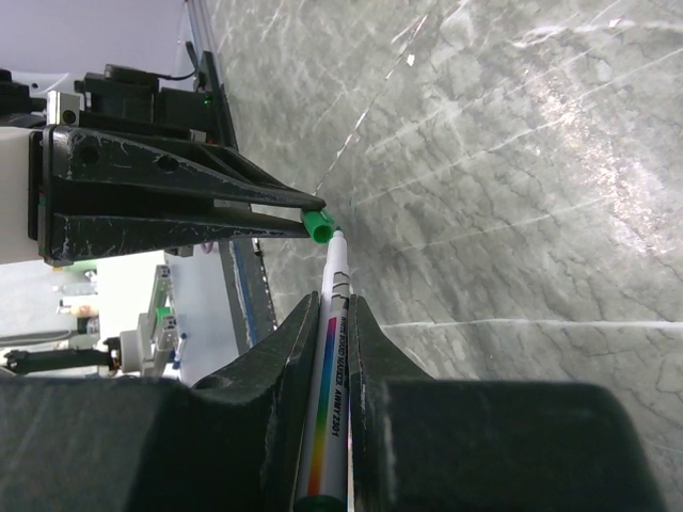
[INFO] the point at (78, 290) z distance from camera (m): 2.335
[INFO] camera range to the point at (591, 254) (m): 0.144
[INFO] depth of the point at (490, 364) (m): 0.183
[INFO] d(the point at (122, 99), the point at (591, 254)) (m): 0.493
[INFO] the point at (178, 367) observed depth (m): 0.848
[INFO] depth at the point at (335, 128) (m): 0.292
